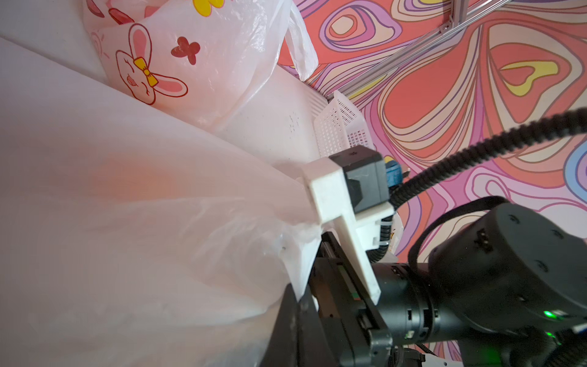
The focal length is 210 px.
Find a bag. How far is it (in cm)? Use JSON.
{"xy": [188, 55], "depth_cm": 20.9}
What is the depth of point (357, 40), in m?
0.630
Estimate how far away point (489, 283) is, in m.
0.122
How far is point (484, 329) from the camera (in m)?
0.138
